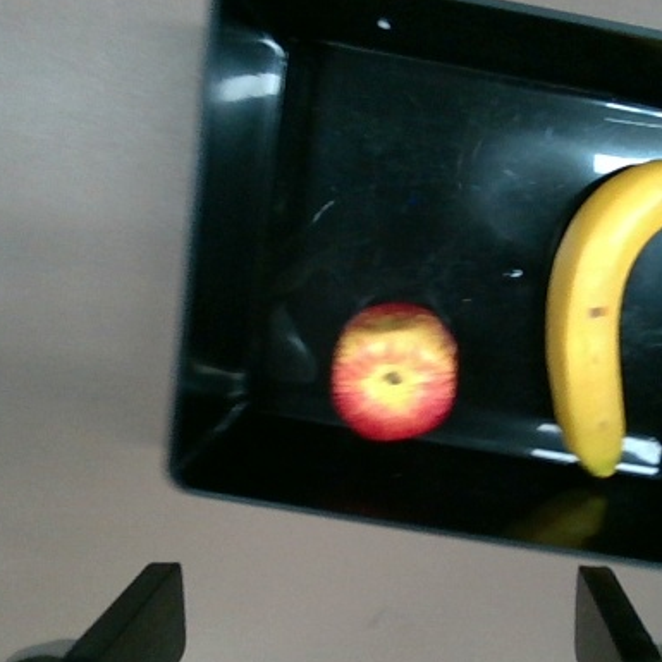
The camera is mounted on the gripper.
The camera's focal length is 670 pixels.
Question: lateral delta fingertips to the banana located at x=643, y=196
No need to be exact.
Answer: right by 0.13 metres

Question: Is 0.4 metres more than the distance from the fingertips to the apple?
Answer: yes

Question: How much does the wrist need to advance for the fingertips to be even with the banana? No need to be exact.
Answer: 0.19 metres

